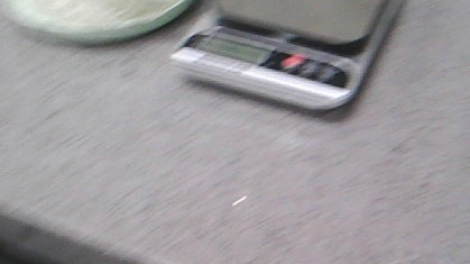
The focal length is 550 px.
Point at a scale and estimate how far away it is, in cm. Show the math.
Location: (303, 19)
Endpoints: (217, 0), (382, 42)
Size in pixels = sqrt((382 - 217)**2 + (42 - 0)**2) = 170 px
Physical size ~ 14.3 cm
Distance = focal length * physical size / size in pixels = 550 * 14.3 / 170 = 46.3 cm
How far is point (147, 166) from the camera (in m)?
0.384
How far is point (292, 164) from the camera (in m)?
0.387
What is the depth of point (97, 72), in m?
0.457
